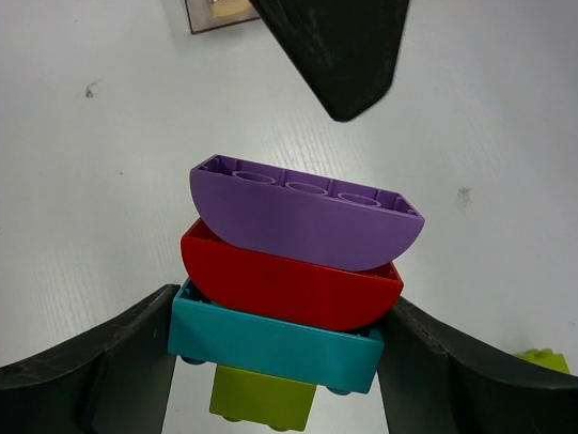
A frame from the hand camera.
If you measured the lime green lego located at (260, 398) with a tape, what would you get along its longest side? [inches] Tell me briefly. Maybe 1.2 inches.
What's the z-distance of the lime green lego located at (260, 398) from the camera? [inches] Answer in a sentence. Its depth is about 5.0 inches.
